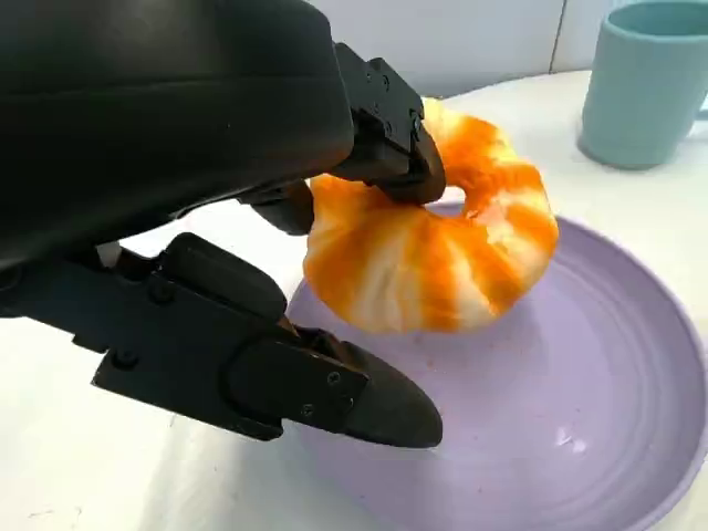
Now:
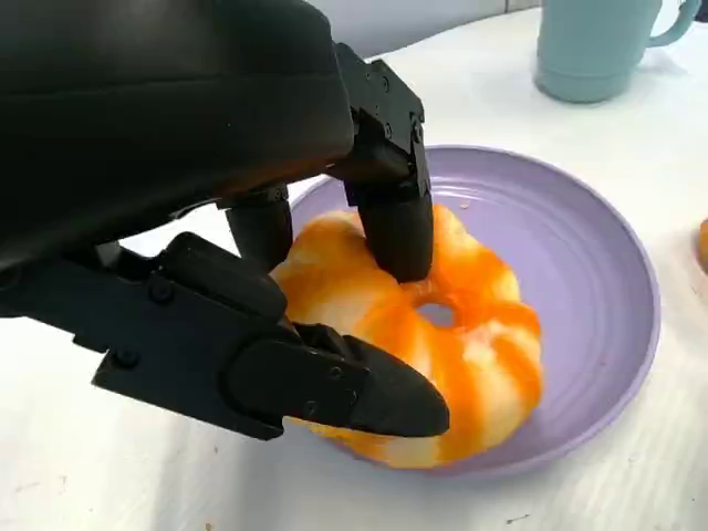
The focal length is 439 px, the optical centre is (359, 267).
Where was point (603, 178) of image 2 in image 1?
[647, 247]
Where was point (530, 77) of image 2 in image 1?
[573, 140]
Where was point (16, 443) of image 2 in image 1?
[34, 465]
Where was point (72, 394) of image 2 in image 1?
[95, 420]
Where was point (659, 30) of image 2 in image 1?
[706, 102]
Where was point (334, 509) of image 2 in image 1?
out of view
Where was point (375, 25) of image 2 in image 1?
[421, 77]
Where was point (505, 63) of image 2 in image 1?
[547, 123]
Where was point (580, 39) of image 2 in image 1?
[628, 107]
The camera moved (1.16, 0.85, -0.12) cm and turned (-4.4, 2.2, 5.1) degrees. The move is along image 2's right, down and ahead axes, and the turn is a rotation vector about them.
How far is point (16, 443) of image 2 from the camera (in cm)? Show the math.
Match in image 1: (34, 465)
Lens distortion: too large to triangulate
Estimated depth ≈ 22.1 cm
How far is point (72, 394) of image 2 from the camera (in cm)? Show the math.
Match in image 1: (95, 420)
Lens distortion: small
Corrected for the turn = (95, 420) rotated by (4.4, -2.2, -5.1) degrees = (92, 410)
Disparity in x = 92 - 72 = 20 px
Pixels from centre = 92 - 359 = -267 px
Depth = (focal length × move right - pixels from centre × move ahead) / disparity = (439 × 1.16 - (-267) × (-0.12)) / 20 = (509.24 - 32.04) / 20 = 477.2 / 20 = 23.9 cm
